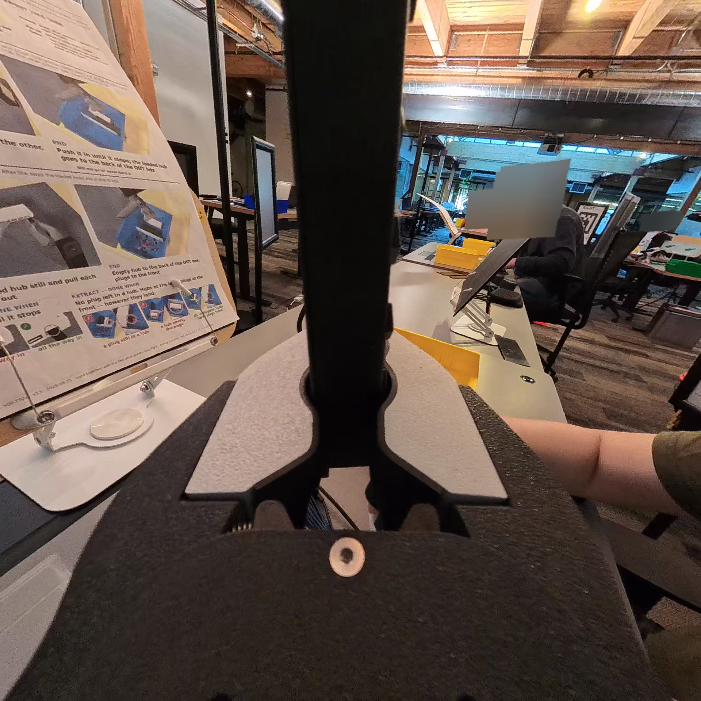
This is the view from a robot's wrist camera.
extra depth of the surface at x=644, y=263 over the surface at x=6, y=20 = 11.1 ft
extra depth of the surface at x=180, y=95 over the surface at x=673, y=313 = 3.0 ft
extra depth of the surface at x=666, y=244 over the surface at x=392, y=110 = 12.8 ft
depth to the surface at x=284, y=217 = 7.8 ft
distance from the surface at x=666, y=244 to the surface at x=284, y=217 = 16.6 ft
